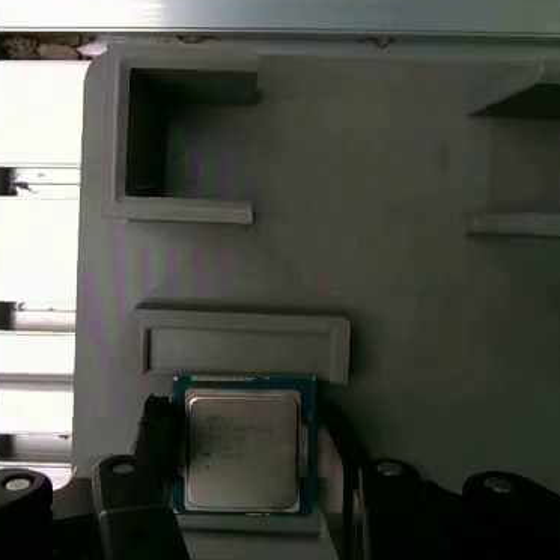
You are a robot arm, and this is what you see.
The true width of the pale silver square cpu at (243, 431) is 0.029 m.
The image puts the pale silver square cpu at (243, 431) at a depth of 0.153 m.
